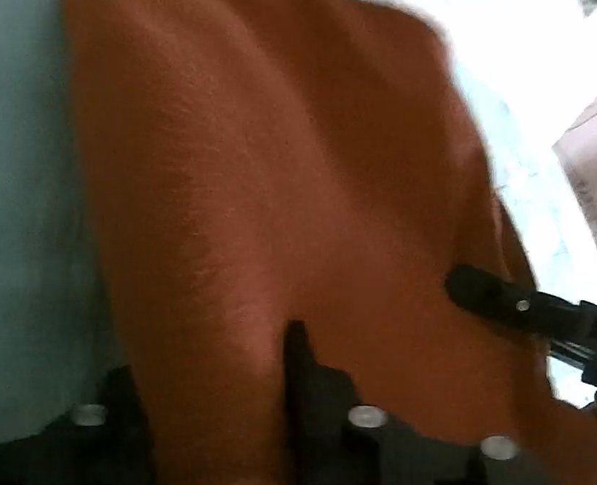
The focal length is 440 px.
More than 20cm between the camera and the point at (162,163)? No
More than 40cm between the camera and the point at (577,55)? Yes
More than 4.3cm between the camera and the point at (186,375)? Yes
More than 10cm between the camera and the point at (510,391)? Yes
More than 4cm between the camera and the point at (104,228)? Yes
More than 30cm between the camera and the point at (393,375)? No
